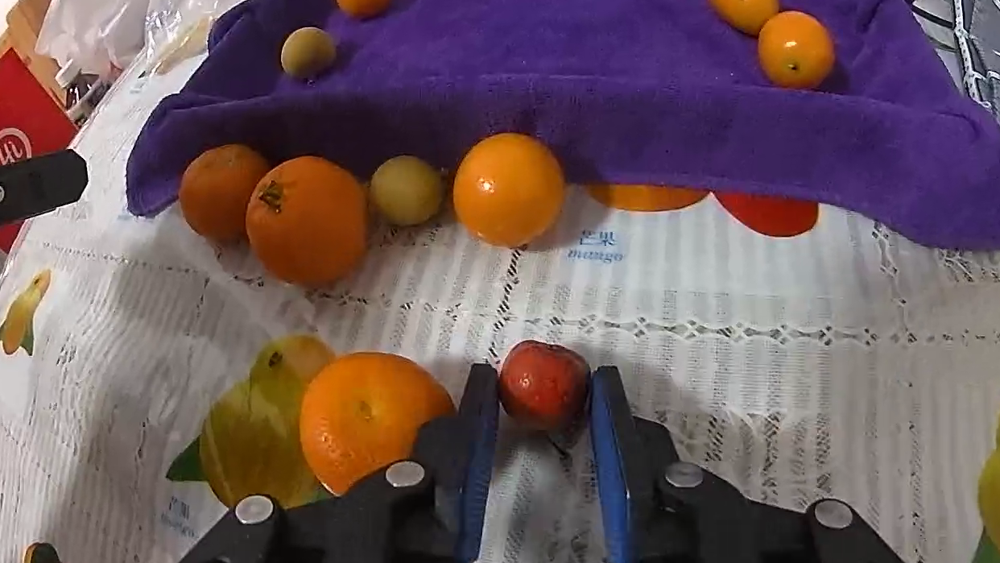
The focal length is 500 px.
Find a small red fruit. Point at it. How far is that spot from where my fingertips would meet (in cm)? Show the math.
Where the fingertips would meet: pixel (546, 391), depth: about 12.9 cm
Small red fruit: pixel (540, 377), depth: about 10.8 cm
Ahead = object depth - fingertip depth = 10.8 - 12.9 = -2.1 cm
Right of the fingertips: about -0.1 cm
Down from the fingertips: about -0.9 cm
Distance = sqrt(ahead^2 + right^2 + down^2) = sqrt((-2.1)^2 + (-0.1)^2 + (-0.9)^2) = 2.3 cm
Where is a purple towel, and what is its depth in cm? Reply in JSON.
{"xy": [558, 17], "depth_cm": 21.4}
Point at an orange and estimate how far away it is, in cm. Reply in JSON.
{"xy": [365, 406], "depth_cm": 10.5}
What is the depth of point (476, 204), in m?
0.141
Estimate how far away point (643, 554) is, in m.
0.062
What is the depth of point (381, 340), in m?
0.145
